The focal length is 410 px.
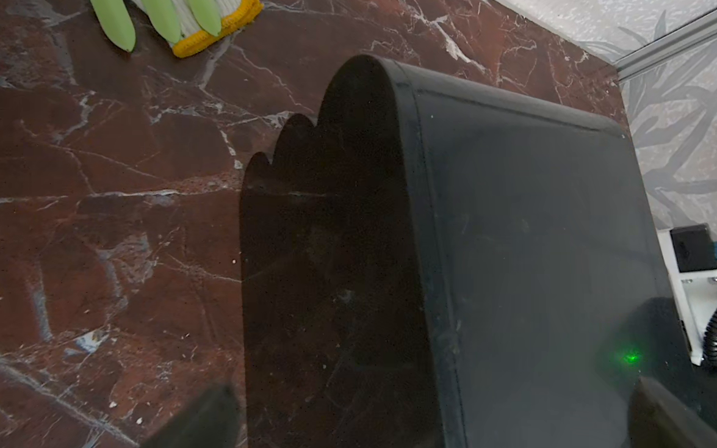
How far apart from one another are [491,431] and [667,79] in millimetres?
815

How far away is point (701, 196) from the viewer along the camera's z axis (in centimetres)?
62.0

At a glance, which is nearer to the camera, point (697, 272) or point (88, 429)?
point (88, 429)

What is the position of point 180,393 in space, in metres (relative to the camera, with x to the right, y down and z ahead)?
(-0.096, 0.087, 0.266)

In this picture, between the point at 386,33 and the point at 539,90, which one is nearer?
the point at 386,33

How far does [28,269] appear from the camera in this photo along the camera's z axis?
24.3 cm

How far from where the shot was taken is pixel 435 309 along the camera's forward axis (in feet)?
0.428

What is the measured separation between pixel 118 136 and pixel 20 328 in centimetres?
10.3

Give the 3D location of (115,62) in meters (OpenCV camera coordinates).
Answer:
(-0.147, -0.096, 0.275)

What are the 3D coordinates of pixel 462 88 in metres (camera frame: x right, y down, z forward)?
(0.043, -0.053, 0.160)

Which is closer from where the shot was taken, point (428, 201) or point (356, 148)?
point (428, 201)

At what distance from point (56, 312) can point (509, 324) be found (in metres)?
0.227

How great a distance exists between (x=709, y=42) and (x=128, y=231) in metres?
0.869

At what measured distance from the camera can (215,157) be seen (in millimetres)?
295

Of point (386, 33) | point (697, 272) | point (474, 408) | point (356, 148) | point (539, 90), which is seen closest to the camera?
point (474, 408)

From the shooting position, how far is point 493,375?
13.8 centimetres

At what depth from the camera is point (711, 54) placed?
1.954 feet

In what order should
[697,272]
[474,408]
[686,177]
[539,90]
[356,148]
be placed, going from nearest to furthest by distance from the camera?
[474,408] → [356,148] → [697,272] → [539,90] → [686,177]

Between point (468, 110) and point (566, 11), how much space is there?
587 mm

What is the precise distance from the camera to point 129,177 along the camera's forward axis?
0.269 metres

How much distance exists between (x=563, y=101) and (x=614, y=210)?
0.417 m

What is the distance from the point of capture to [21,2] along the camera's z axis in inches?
10.09

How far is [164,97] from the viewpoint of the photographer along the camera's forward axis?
0.935 ft
